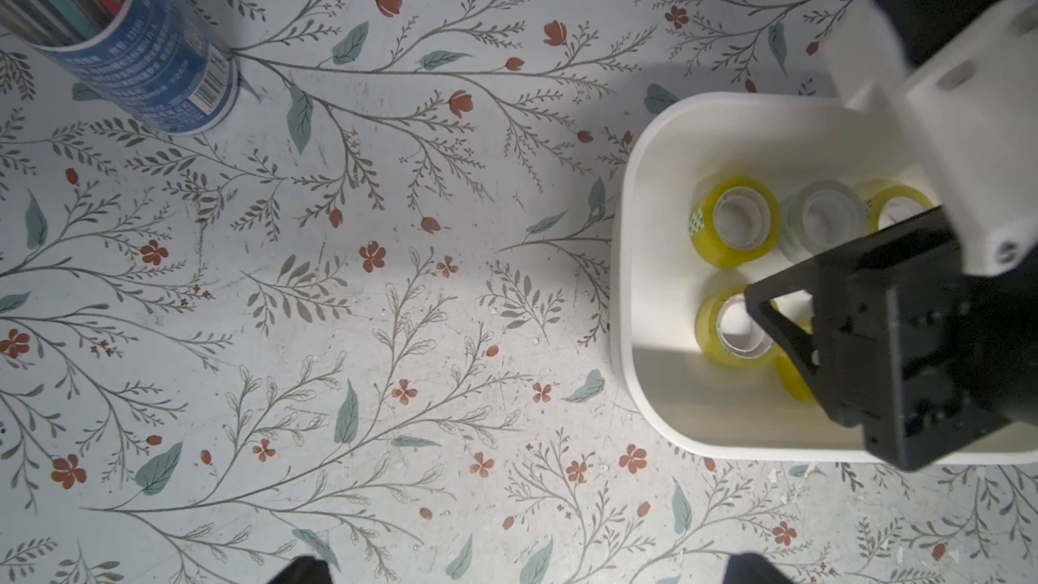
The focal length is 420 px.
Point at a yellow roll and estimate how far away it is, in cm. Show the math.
Position in the image: (735, 214)
Edges: (715, 187), (754, 258)
Span in pixels = √((754 - 715)² + (258 - 187)²) = 81 px
Physical span ≈ 4.6 cm
Depth = focal length × physical span / span in pixels = 420 × 4.6 / 81 = 23.9 cm
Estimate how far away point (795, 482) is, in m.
0.263
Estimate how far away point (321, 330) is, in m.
0.252
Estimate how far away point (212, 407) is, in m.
0.246
